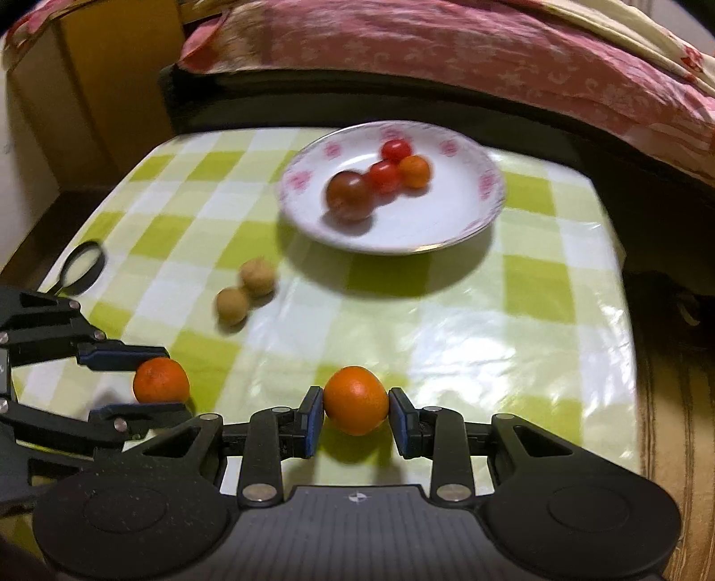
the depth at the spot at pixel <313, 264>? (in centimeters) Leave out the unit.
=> 24.5
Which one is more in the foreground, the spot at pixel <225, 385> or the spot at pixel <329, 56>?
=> spot at pixel <225, 385>
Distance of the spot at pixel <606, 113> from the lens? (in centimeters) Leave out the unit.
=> 22.5
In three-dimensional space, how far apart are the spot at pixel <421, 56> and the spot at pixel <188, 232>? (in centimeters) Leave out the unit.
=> 29.3
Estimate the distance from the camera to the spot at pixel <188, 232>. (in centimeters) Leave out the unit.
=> 27.5
